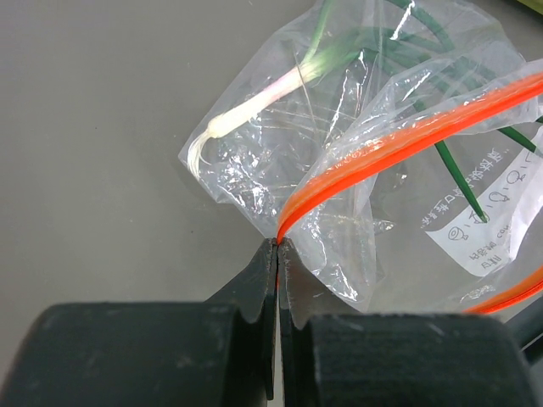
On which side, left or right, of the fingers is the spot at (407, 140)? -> Right!
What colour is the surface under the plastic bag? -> The surface is grey.
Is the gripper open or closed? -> Closed, pinching the bag's edge
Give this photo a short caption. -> Gripper holding a clear bag with a spring onion
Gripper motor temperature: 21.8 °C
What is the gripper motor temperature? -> 21.8 °C
